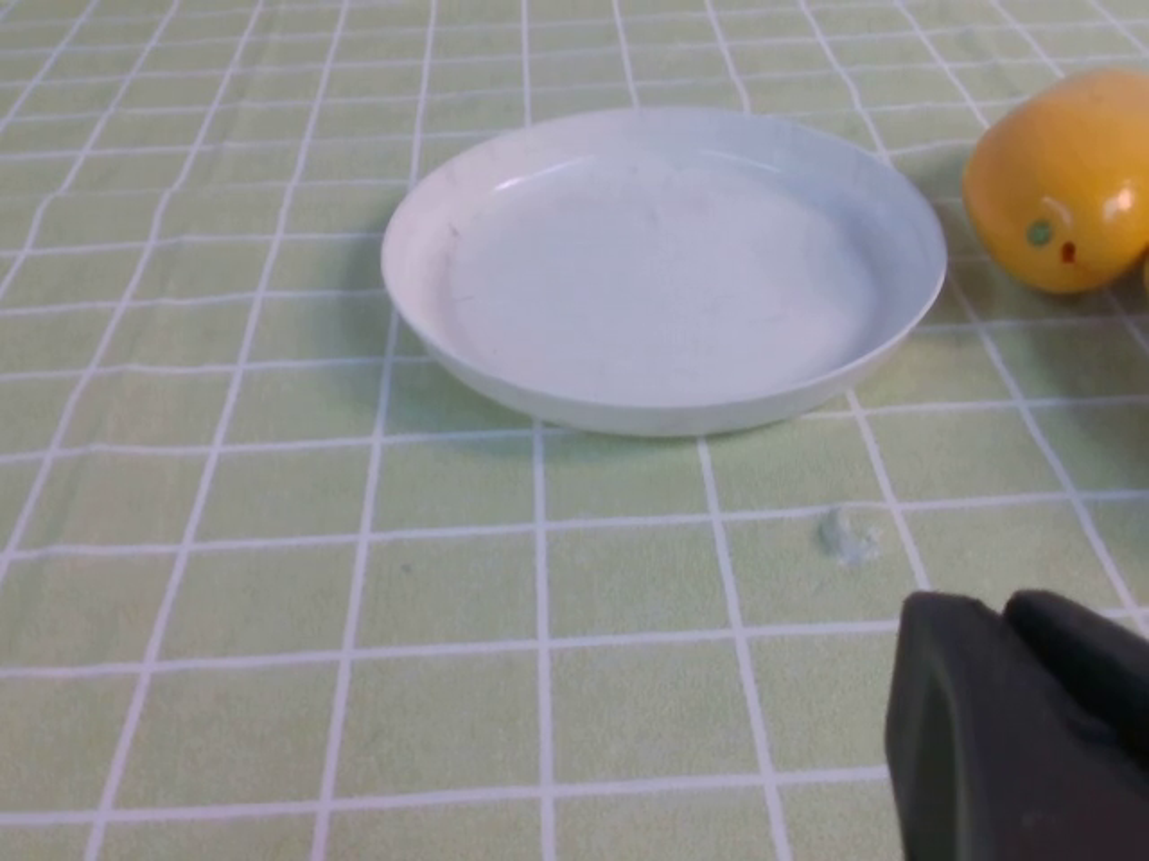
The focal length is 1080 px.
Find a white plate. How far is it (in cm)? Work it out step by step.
Location: (465, 343)
Edge pixels: (383, 272), (945, 272)
Size in pixels = 945 - 383 = 562 px
Actual size: about 17.8 cm
Distance = focal length * actual size / size in pixels = 1080 * 17.8 / 562 = 34.2 cm
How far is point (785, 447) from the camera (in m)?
0.314
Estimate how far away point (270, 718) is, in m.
0.256
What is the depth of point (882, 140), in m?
0.447
